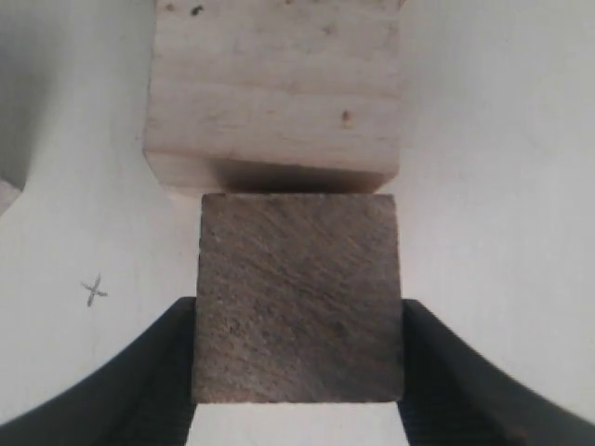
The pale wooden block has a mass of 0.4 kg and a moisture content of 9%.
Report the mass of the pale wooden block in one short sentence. The pale wooden block has a mass of 0.4 kg.
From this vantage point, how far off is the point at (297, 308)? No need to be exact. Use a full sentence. The z-distance from the camera to the point at (297, 308) is 0.10 m.
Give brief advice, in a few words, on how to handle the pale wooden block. Grip flat, opposite sides firmly.
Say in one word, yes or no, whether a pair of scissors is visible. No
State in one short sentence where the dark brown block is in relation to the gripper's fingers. The dark brown block is between the gripper's fingers.
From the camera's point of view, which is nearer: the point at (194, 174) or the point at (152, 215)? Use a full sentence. Of the two, the point at (194, 174) and the point at (152, 215), the one nearest the camera is the point at (194, 174).
